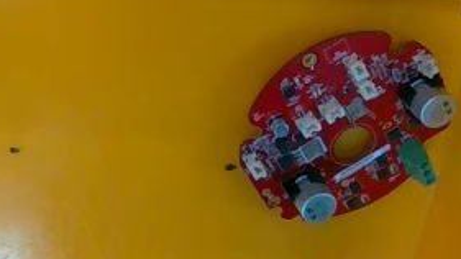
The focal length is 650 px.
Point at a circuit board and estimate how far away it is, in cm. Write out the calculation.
Location: (307, 115)
Edge pixels: (252, 184), (435, 62)
Size in pixels = √((435 − 252)² + (184 − 62)²) = 220 px
True size ≈ 9.0 cm
Distance from the camera = focal length × true size / size in pixels = 650 × 9.0 / 220 = 26.6 cm
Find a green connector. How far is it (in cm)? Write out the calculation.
Location: (414, 154)
Edge pixels: (405, 140), (428, 185)
Size in pixels = √((428 − 405)² + (185 − 140)²) = 51 px
True size ≈ 2.2 cm
Distance from the camera = focal length × true size / size in pixels = 650 × 2.2 / 51 = 28.0 cm
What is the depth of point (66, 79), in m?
0.265
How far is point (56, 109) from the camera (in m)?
0.269
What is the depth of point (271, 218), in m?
0.298
